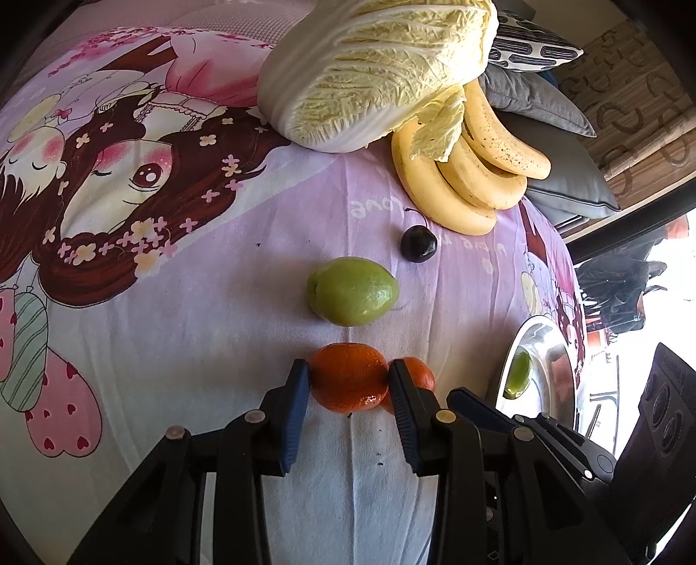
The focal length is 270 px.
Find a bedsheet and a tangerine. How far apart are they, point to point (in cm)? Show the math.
Bedsheet: at (244, 348), depth ≈ 13.1 cm
Tangerine: at (348, 383), depth ≈ 11.8 cm
Offset in the image plane ≈ 5.6 cm
Depth offset = 13.1 − 11.8 = 1.3 cm
Straight-line distance = √(offset in the image plane² + depth offset²) = √(5.6² + 1.3²) = 5.7 cm
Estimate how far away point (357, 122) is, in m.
0.143
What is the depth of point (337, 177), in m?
0.188
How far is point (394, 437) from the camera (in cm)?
15.6
